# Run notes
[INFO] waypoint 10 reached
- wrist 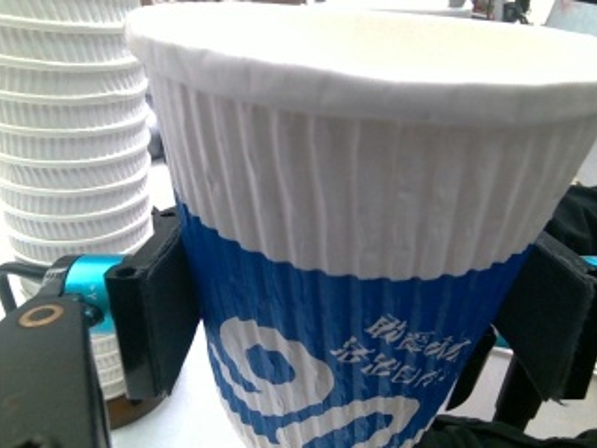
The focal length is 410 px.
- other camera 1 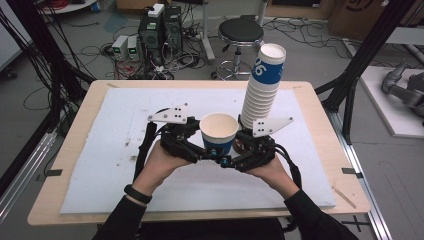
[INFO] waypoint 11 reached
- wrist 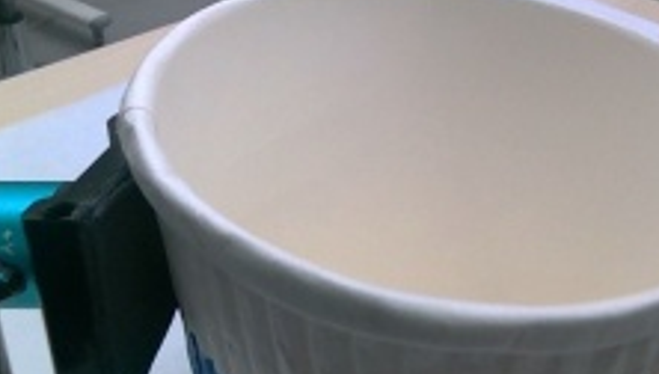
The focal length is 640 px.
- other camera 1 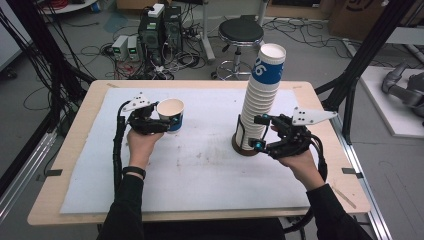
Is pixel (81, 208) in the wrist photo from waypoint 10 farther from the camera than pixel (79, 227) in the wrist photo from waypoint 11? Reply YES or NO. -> YES
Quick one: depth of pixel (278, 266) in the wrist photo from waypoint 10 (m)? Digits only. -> 0.060
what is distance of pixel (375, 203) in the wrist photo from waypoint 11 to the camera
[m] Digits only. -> 0.107
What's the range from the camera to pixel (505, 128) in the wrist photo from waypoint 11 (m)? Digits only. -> 0.091
